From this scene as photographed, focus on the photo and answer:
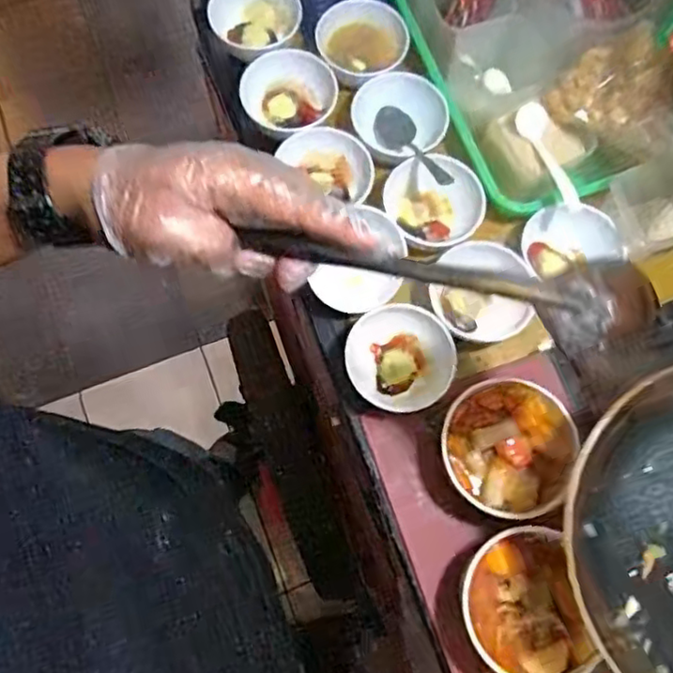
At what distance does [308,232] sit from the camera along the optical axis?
13.33 inches

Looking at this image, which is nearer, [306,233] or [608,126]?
[306,233]

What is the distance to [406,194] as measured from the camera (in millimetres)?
618

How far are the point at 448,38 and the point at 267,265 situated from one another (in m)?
0.45

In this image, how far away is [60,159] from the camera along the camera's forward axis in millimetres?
350

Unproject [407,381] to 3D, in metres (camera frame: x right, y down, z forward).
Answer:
(0.064, 0.040, 0.572)

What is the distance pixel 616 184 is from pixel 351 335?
27.4cm

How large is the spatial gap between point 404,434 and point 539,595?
0.17 meters

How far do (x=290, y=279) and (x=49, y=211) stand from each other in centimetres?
13.7

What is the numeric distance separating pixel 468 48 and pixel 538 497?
467mm

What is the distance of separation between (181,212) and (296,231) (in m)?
0.06

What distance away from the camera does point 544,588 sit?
1.583 feet

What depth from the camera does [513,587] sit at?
48.4 centimetres

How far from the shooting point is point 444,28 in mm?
677

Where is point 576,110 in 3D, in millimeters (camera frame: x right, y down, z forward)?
(215, -202, 567)

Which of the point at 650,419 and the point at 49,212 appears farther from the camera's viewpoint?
the point at 650,419

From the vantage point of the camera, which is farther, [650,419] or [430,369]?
[430,369]

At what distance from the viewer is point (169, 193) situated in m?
0.32

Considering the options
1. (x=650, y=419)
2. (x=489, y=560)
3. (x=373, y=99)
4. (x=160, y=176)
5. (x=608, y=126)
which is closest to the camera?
(x=160, y=176)

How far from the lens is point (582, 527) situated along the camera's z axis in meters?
0.43

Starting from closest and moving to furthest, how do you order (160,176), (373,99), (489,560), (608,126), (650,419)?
(160,176), (650,419), (489,560), (608,126), (373,99)

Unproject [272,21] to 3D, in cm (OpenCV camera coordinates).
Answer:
(-6.8, -33.7, 67.9)

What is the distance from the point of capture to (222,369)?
1.31 meters
